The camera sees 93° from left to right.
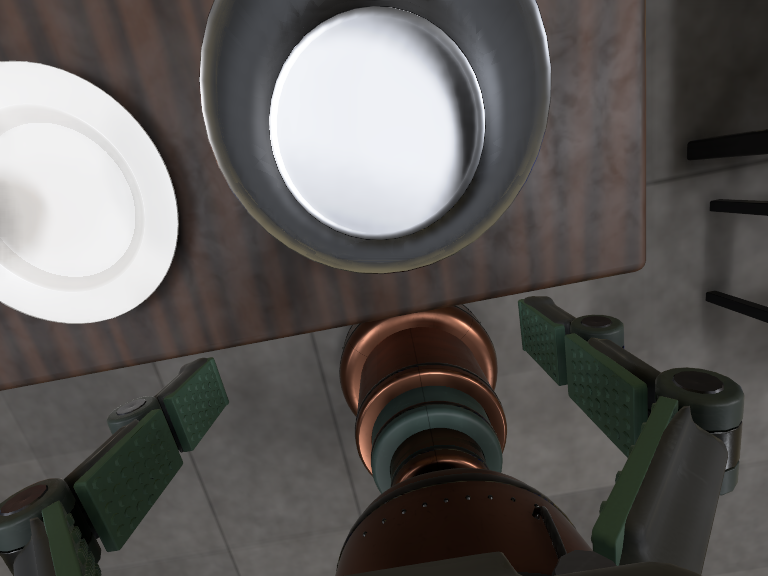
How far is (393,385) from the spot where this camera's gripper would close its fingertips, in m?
0.72

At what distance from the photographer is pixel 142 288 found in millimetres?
431

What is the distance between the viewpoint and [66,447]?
56.86 inches

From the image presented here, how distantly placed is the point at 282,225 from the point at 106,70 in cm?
28.5

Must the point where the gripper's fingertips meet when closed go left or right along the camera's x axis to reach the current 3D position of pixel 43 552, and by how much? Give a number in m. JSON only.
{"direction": "left", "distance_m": 0.064}

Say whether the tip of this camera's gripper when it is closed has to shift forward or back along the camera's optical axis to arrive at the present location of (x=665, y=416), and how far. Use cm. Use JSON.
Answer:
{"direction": "back", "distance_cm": 8.8}

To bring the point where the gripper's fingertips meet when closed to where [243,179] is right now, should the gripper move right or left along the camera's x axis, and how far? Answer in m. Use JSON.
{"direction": "left", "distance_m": 0.104}

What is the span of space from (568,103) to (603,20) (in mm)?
82

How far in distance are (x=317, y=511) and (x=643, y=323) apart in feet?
4.86

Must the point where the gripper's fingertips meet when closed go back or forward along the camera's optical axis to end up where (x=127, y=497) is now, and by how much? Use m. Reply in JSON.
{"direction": "back", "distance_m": 0.060}

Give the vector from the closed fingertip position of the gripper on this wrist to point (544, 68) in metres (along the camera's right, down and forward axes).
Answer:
(0.119, -0.183, 0.089)

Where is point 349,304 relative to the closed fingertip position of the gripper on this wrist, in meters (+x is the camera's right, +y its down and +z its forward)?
(-0.036, -0.009, 0.290)

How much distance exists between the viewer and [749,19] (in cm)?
107.5

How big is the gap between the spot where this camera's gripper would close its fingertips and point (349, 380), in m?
1.03

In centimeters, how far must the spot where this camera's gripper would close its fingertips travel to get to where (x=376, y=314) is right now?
29.4

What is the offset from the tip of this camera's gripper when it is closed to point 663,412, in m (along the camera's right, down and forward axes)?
(0.068, -0.002, -0.087)

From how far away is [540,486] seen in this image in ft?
4.99

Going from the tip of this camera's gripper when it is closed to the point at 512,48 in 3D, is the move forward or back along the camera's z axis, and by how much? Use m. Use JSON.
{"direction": "forward", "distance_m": 0.120}

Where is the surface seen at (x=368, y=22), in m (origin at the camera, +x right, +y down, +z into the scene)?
(-0.016, -0.270, 0.372)

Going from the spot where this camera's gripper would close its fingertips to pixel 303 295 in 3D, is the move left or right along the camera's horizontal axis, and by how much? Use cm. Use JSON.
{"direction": "left", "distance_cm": 9.3}
